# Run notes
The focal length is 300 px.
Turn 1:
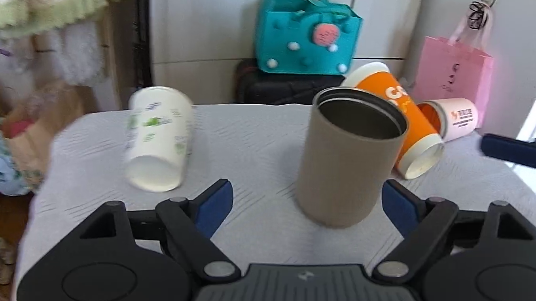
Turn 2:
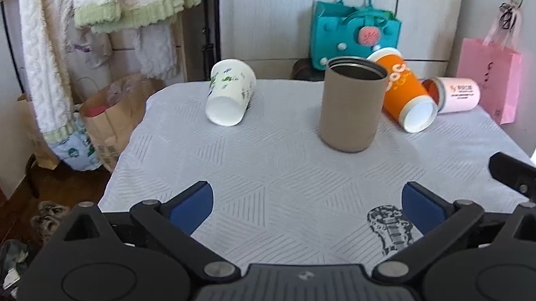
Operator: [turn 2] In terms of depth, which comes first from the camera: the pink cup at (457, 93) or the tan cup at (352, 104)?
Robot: the tan cup
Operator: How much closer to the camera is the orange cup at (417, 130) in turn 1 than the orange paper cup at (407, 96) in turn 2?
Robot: 0.104 m
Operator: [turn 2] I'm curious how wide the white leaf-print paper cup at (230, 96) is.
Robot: about 0.062 m
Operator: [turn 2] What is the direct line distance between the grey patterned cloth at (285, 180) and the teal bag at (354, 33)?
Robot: about 0.725 m
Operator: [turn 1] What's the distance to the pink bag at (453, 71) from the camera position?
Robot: about 0.955 m
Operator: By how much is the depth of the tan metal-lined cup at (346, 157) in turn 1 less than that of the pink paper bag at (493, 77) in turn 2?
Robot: 0.726 m
